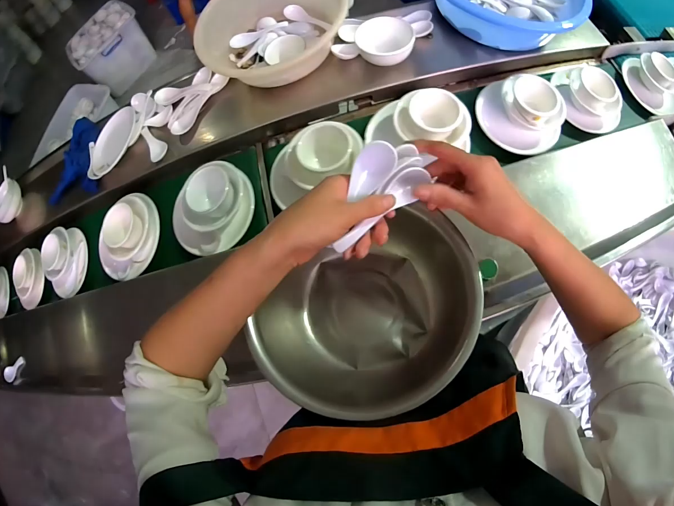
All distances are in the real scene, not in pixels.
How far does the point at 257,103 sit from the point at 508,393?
0.566 m

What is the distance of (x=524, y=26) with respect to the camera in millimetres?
438

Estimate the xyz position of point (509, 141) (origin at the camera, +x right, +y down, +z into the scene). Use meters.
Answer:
(0.272, -0.172, 0.482)

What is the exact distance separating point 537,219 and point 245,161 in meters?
0.467

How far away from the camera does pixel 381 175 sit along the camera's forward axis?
0.319 meters

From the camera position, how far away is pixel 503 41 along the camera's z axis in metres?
0.481

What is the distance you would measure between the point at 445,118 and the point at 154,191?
0.551 m

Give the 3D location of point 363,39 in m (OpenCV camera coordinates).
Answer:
(0.037, -0.353, 0.502)

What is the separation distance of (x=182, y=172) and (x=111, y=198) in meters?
0.191

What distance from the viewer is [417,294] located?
0.438 meters

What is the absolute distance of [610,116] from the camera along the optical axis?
44.8cm

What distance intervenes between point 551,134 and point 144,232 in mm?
706

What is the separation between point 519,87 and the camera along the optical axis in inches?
17.38

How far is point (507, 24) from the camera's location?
43.7cm

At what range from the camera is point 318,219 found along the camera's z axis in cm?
30.1

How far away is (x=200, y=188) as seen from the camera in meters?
0.519

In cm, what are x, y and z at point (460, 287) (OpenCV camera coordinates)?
(13.0, 3.9, 35.4)

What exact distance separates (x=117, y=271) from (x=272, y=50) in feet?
1.572
